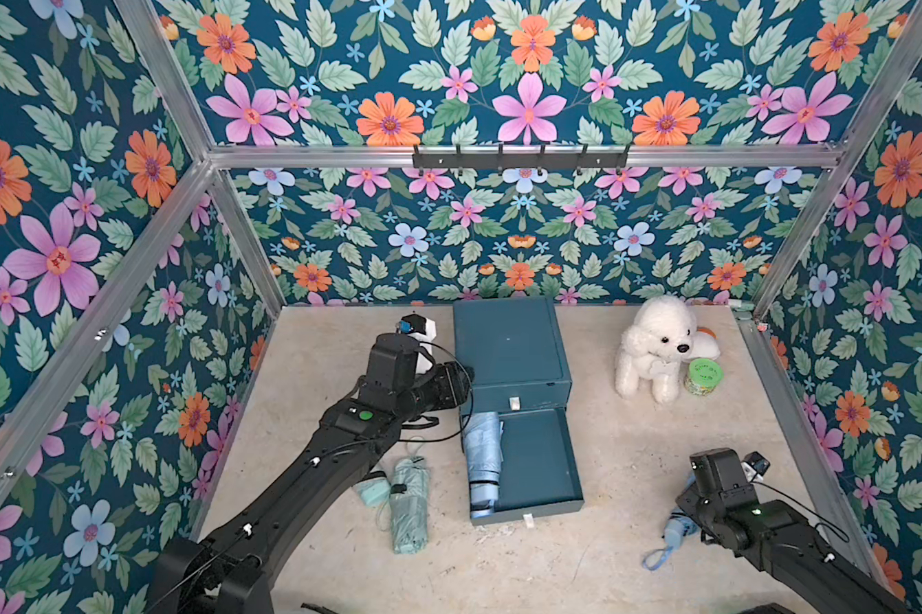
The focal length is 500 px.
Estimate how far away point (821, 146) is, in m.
0.944
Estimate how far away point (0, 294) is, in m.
0.581
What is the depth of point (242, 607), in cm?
40.0
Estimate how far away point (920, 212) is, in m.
0.803
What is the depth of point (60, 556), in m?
0.664
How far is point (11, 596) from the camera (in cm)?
59.5
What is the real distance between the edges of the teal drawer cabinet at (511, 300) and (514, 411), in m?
0.210
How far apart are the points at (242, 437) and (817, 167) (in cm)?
123.0
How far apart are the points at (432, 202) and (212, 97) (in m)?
0.423
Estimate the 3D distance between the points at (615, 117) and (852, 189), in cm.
48.0
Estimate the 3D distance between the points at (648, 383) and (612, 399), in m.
0.081
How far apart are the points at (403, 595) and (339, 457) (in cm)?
39.9
